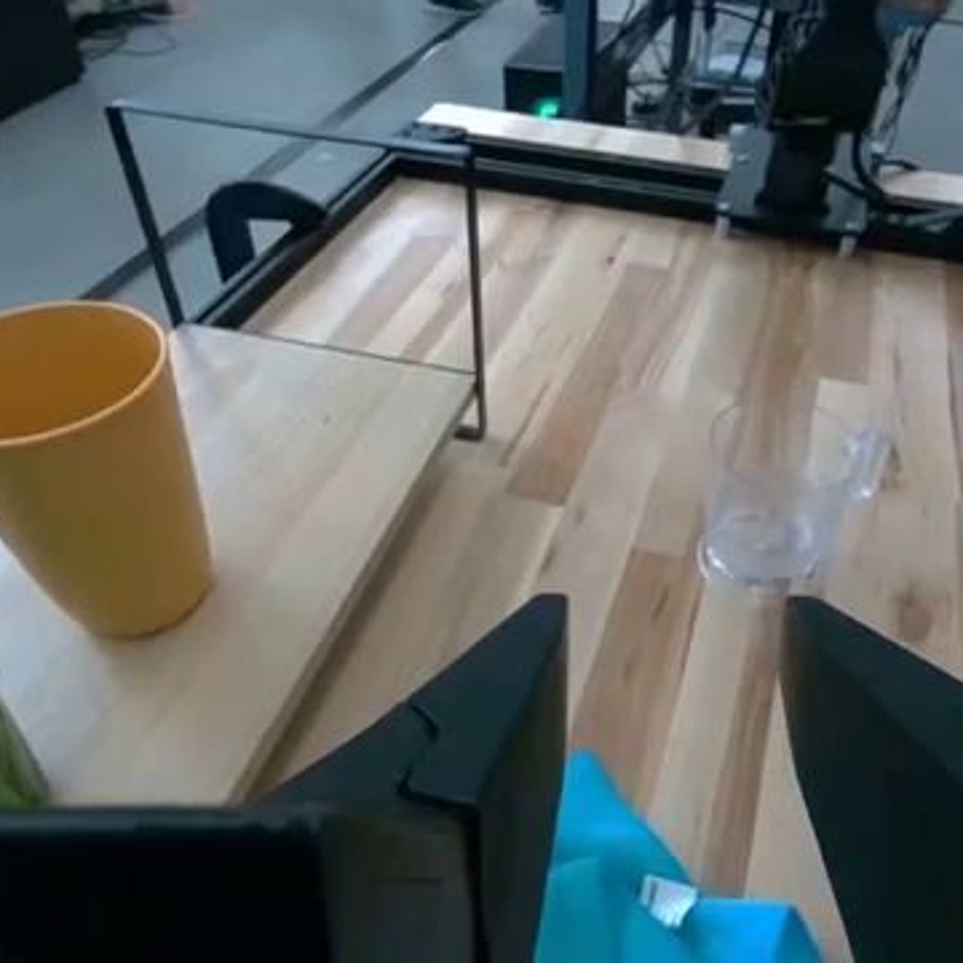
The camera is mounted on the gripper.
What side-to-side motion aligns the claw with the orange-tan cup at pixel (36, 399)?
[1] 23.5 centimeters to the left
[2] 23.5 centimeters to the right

1

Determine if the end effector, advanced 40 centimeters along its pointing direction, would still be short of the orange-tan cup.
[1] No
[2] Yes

1

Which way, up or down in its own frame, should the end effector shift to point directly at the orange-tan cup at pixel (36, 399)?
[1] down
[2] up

1

